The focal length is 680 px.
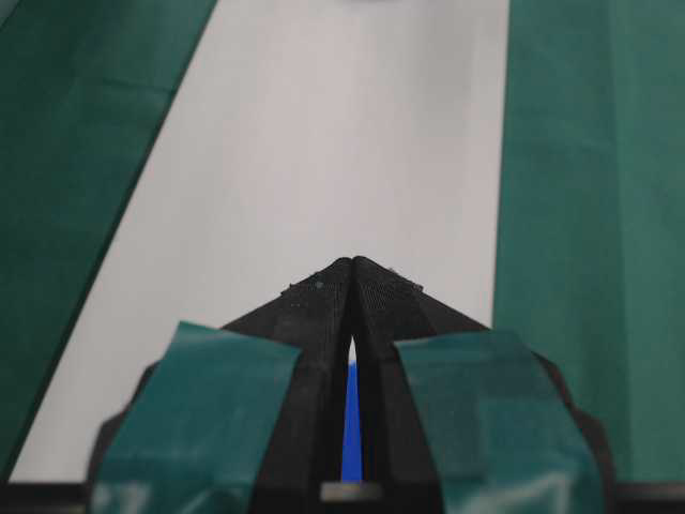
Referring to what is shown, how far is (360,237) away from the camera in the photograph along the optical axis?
0.38 m

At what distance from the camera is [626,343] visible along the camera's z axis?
33.8 centimetres

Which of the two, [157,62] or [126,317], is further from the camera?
[157,62]

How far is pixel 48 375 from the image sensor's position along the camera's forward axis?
33.5 cm

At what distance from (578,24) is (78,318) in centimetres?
37.9

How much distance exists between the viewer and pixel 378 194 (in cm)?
39.5

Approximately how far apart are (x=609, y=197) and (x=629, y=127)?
58 mm

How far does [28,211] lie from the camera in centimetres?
39.0

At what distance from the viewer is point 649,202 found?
386 millimetres

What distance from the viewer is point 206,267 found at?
0.37 meters

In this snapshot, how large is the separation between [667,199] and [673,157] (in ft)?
0.11

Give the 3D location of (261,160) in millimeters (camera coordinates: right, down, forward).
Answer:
(-41, -55, 409)

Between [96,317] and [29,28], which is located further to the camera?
[29,28]

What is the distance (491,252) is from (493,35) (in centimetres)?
17.5

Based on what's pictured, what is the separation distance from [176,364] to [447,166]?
0.34 meters

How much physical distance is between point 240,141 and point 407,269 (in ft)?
0.44

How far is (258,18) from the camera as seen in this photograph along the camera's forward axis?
47.7cm

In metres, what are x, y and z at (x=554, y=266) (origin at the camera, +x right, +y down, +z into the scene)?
(0.120, 0.007, 0.364)

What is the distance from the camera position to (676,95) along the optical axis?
0.43 m

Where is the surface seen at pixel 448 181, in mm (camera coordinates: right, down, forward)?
(70, -41, 398)
